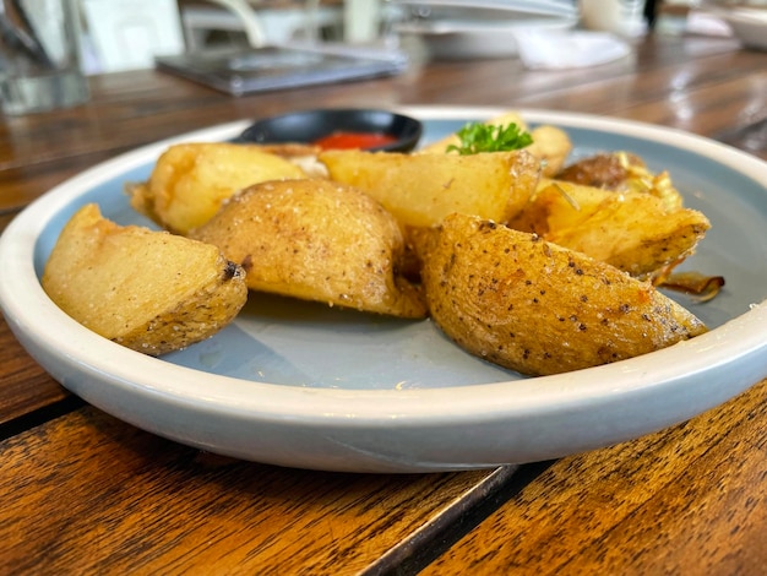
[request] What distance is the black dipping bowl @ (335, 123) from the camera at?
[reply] around 17.6 inches
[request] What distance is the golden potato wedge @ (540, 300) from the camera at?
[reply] around 10.7 inches
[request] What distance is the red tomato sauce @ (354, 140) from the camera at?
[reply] around 16.6 inches
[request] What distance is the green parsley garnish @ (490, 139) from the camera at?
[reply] around 13.1 inches
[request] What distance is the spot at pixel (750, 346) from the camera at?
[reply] around 9.9 inches
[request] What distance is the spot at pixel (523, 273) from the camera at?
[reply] around 10.8 inches
